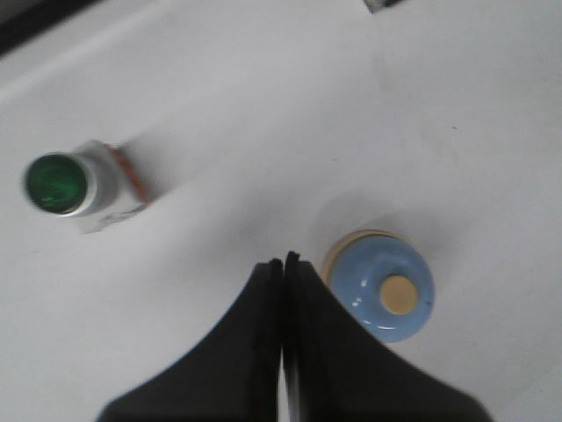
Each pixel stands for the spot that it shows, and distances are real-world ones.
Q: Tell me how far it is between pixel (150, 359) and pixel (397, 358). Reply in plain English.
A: A string stretched from pixel (150, 359) to pixel (397, 358) would measure 211 millimeters.
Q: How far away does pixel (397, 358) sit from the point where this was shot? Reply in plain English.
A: Relative to the camera, pixel (397, 358) sits at a depth of 72 millimeters.
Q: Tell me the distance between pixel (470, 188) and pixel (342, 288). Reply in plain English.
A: As the crow flies, pixel (470, 188) to pixel (342, 288) is 107 millimeters.
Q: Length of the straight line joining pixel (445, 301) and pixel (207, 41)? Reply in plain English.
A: The straight-line distance between pixel (445, 301) and pixel (207, 41) is 215 millimeters.
